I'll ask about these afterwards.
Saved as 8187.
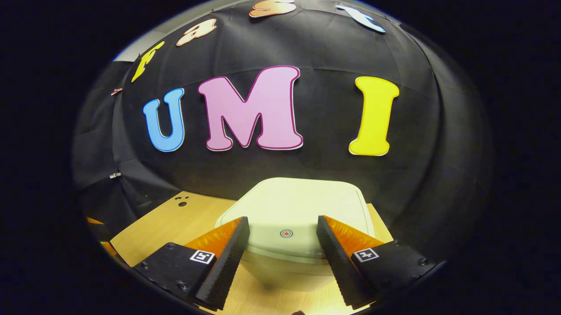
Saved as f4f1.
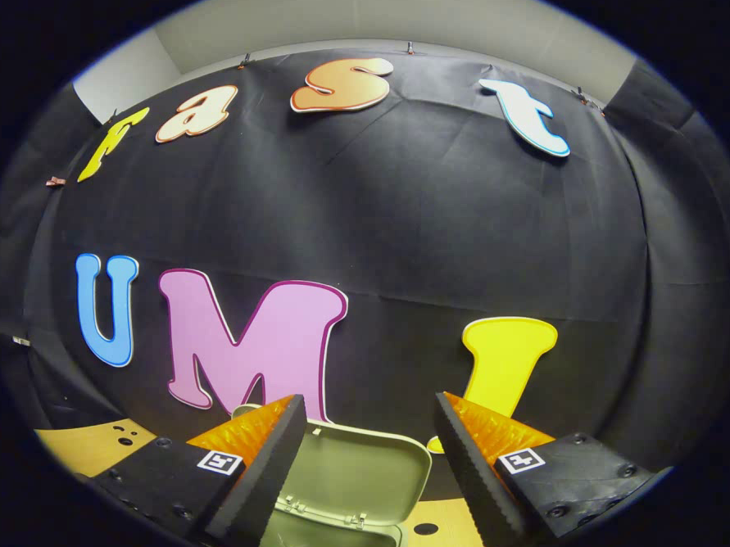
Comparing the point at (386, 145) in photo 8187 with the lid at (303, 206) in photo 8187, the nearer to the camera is the lid at (303, 206) in photo 8187.
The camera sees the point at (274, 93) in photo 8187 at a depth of 38.1 centimetres.
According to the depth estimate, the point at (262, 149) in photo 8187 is 47.2 centimetres from the camera.
